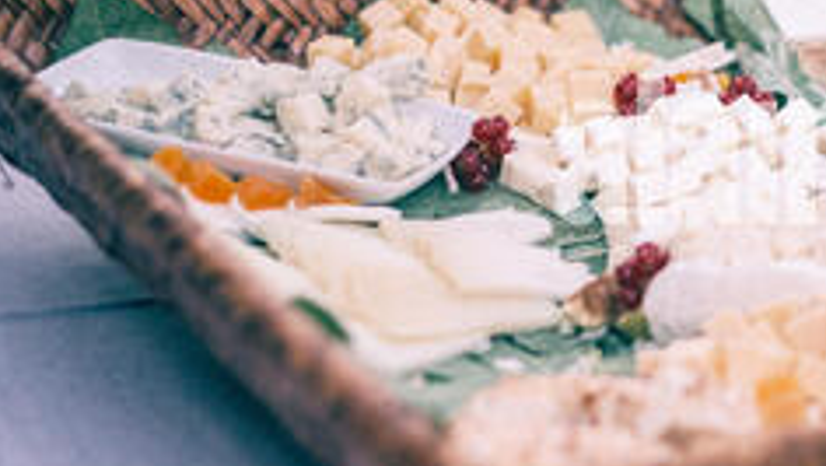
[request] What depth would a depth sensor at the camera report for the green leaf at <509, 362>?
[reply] 962mm
